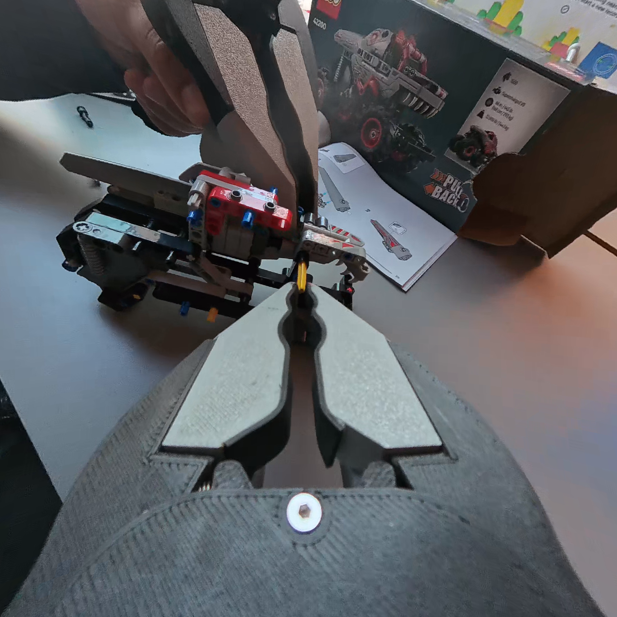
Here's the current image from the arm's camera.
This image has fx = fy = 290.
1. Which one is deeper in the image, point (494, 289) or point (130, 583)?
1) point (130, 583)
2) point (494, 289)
2) point (494, 289)
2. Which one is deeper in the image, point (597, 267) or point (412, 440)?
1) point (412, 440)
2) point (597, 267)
2) point (597, 267)
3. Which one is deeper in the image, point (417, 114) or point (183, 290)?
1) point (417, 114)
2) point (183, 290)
1) point (417, 114)
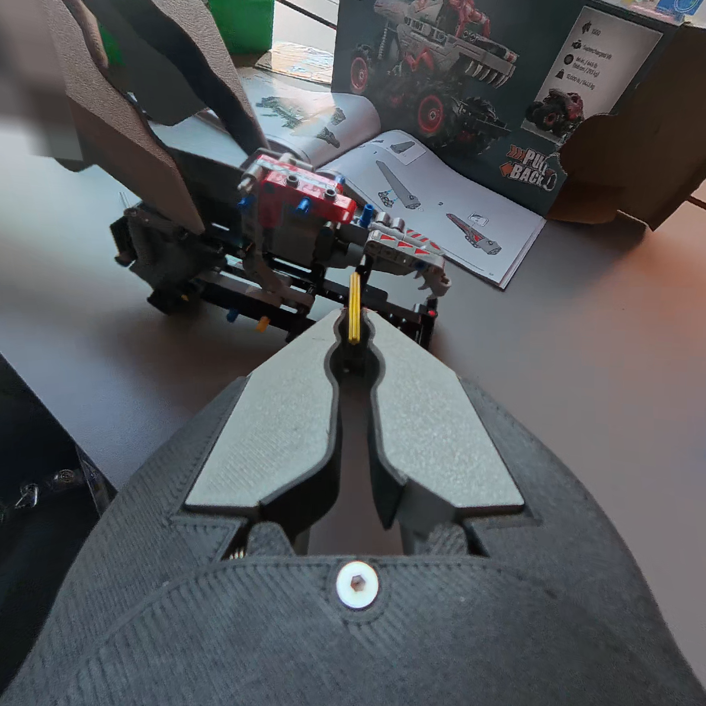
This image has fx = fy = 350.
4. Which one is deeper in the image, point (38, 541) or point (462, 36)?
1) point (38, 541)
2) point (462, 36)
2) point (462, 36)
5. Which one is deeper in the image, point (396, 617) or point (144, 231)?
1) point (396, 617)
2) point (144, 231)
2) point (144, 231)
